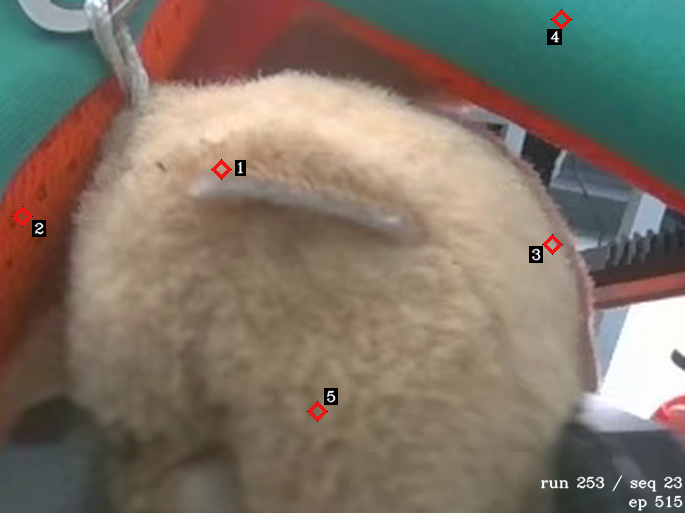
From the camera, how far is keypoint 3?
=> 3.5in
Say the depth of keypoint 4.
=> 3.6in
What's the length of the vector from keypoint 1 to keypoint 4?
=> 1.4in
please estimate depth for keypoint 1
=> 3.1in
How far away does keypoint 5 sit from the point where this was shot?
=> 3.1in
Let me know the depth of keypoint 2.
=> 3.3in
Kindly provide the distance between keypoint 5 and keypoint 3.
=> 1.1in
